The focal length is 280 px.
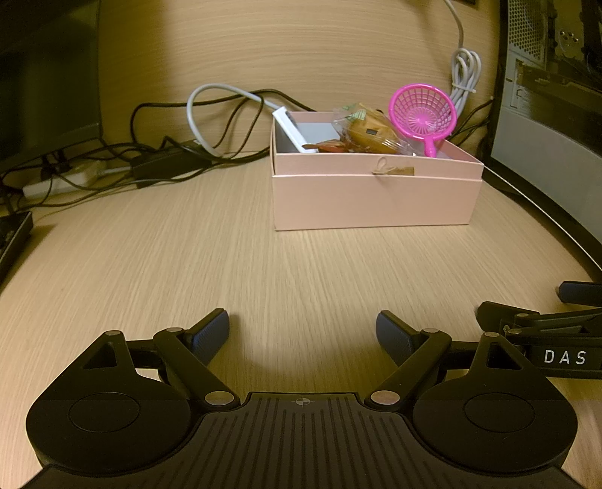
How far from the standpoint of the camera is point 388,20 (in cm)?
30.0

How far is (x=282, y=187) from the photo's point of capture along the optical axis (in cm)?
21.8

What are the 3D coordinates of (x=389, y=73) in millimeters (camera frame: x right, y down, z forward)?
(133, -261, 352)

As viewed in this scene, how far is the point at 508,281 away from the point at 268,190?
0.259m

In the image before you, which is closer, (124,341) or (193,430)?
(193,430)

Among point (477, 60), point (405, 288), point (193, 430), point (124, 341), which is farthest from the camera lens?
point (477, 60)

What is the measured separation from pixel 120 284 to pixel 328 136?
0.974 ft

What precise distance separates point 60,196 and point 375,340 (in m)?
0.475

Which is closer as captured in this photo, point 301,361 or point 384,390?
point 384,390

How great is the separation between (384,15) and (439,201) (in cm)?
30.0

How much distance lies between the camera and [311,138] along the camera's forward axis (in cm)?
35.2

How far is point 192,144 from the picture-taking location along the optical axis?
35.8 cm

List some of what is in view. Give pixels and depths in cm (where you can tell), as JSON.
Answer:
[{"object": "wrapped bun", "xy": [371, 132], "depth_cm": 23.2}, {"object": "dark monitor", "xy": [549, 143]}, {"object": "pink toy strainer", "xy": [423, 113], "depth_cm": 29.8}, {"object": "power strip", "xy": [62, 185], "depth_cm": 32.2}, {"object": "pink box", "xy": [376, 199], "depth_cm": 23.2}]

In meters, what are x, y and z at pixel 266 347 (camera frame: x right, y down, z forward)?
(-0.020, 0.057, 0.156)

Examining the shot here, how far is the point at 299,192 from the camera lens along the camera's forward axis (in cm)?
22.2

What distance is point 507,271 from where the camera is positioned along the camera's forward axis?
8.03 inches

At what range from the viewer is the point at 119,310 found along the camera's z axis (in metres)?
0.169

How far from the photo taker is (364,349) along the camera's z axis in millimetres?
154
